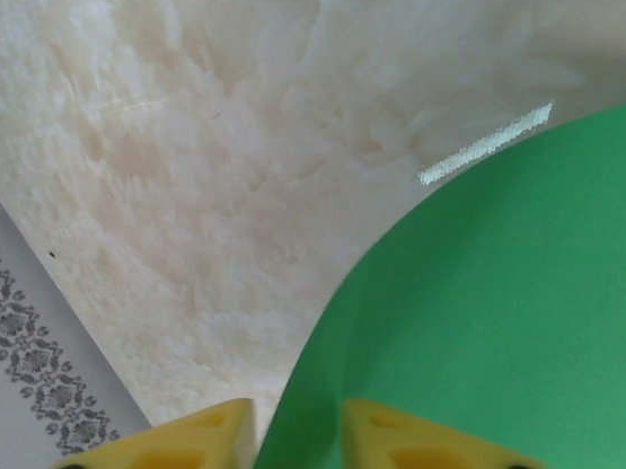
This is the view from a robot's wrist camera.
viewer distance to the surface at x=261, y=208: 23.9cm
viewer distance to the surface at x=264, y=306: 28.0cm
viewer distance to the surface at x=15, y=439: 53.8cm
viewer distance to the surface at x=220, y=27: 20.2cm
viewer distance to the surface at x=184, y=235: 30.5cm
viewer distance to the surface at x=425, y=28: 14.7cm
